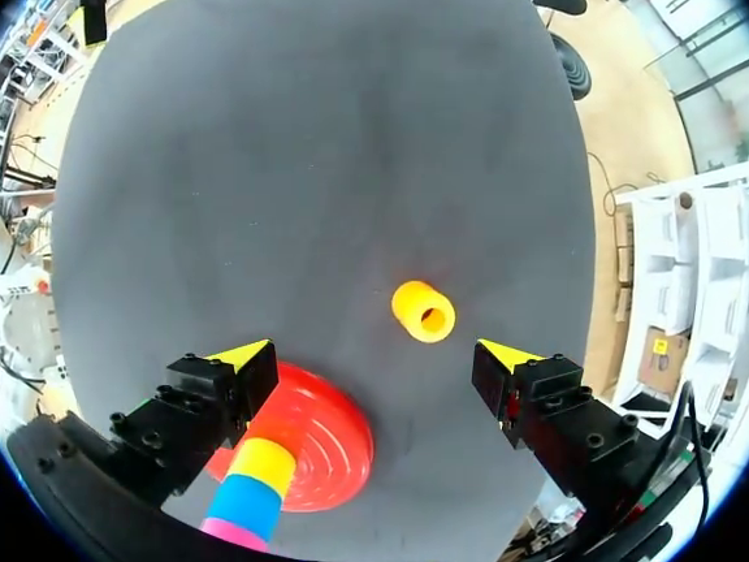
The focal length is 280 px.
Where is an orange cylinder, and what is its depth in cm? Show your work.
Pixel: (424, 312)
Edges: (405, 328), (439, 294)
Span in pixels = sqrt((439 - 405)^2 + (328 - 294)^2) = 48 px
True span ≈ 2.6 cm
Depth = focal length * true span / span in pixels = 280 * 2.6 / 48 = 15.2 cm
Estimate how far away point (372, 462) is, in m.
0.188
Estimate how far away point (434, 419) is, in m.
0.193
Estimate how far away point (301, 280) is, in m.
0.189
